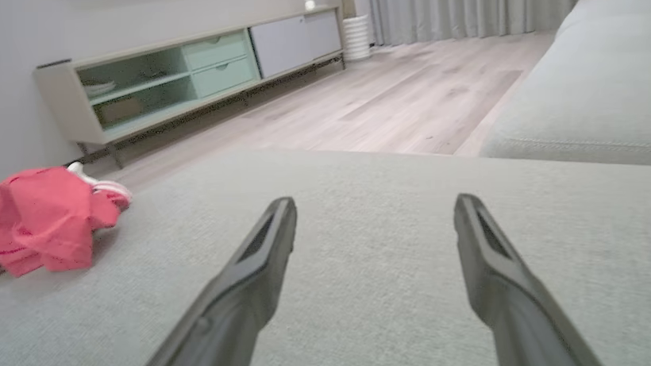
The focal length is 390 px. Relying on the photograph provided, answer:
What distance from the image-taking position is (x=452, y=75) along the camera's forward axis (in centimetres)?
234.8

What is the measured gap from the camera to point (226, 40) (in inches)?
90.15

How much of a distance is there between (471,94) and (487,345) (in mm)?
1894

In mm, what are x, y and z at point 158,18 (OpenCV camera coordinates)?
(-962, -953, 2352)

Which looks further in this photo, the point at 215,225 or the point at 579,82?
the point at 579,82

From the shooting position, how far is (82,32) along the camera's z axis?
2074 millimetres

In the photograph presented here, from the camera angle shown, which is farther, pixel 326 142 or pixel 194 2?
pixel 194 2

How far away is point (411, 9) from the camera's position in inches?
145.27

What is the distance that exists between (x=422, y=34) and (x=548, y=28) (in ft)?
3.733

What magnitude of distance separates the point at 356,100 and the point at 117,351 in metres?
2.076

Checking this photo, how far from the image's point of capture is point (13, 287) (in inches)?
16.81

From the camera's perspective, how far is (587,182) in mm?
333

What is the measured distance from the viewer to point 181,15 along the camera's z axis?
2.455 m

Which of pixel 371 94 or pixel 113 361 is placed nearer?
pixel 113 361

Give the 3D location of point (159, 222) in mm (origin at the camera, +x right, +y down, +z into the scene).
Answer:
(-186, 45, 465)

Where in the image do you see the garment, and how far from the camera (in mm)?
[38,229], 424 mm

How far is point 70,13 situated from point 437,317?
239.5cm

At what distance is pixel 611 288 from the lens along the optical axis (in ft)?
0.717
